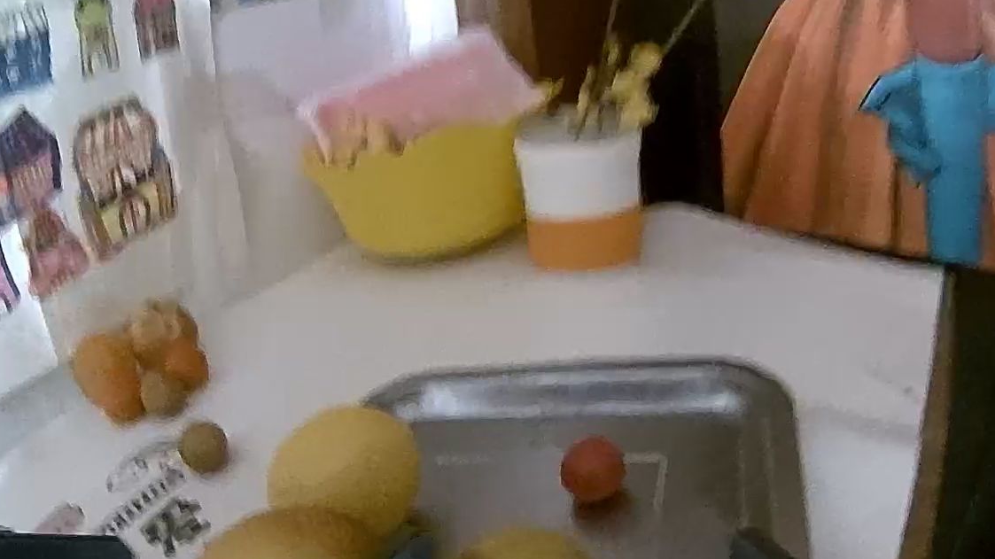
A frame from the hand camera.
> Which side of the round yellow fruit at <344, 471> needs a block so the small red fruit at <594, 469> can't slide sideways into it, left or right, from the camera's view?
Right
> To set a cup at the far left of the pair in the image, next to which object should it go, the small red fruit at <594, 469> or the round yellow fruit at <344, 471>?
The round yellow fruit
